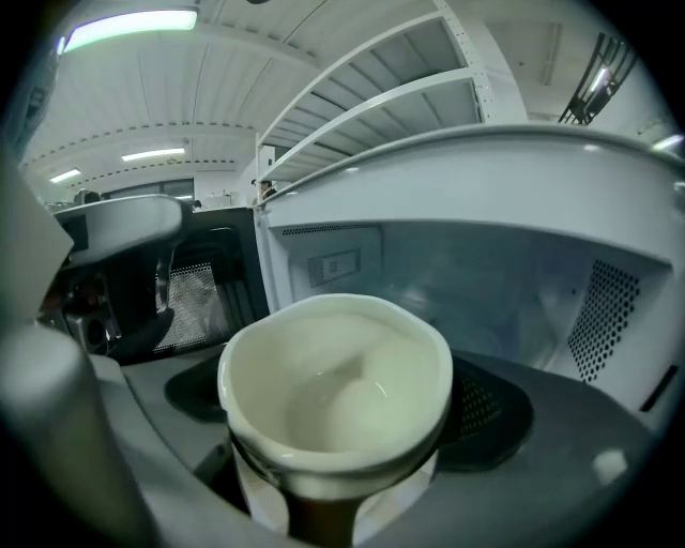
Estimate depth: the spot at x=259, y=206. (Unit: cm) No need to be exact. Leave out the unit.
=> 18
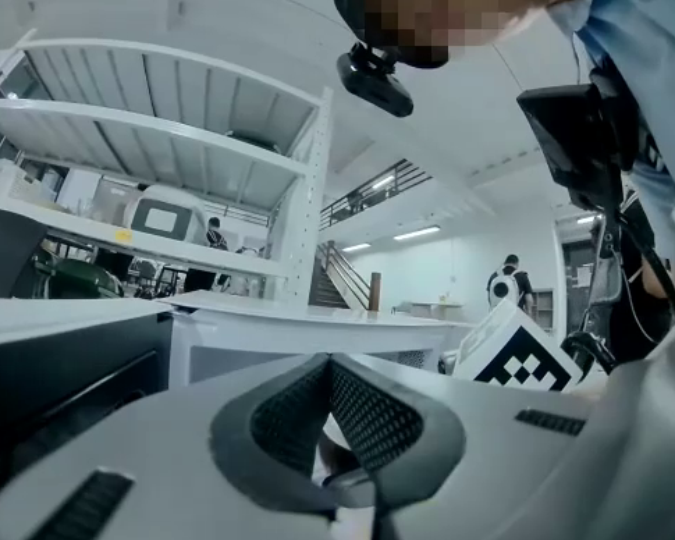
Estimate depth: the spot at x=478, y=226. (Unit: cm) No need to be exact. Leave out the unit.
=> 349
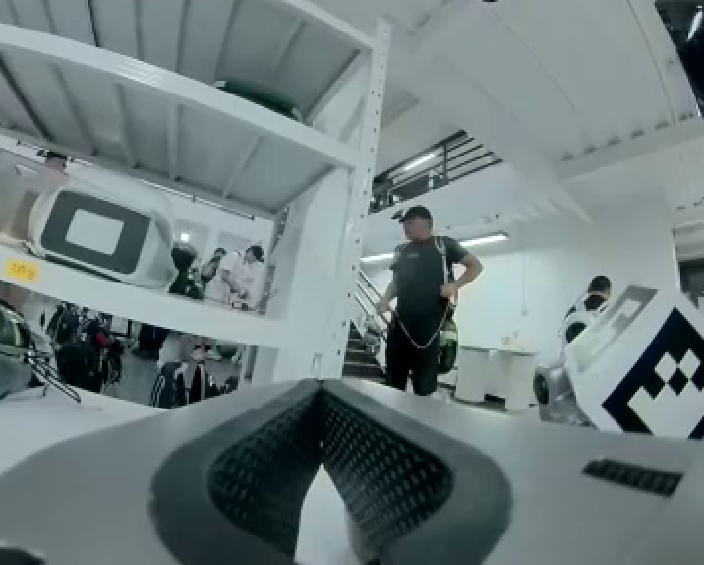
Estimate depth: the spot at x=470, y=241. (Unit: cm) No need to be exact. Leave out the unit.
=> 430
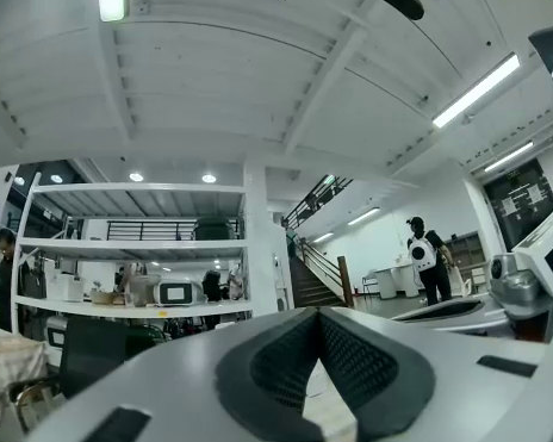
Estimate depth: the spot at x=421, y=81. (Unit: cm) No need to be exact. Leave out the unit.
=> 124
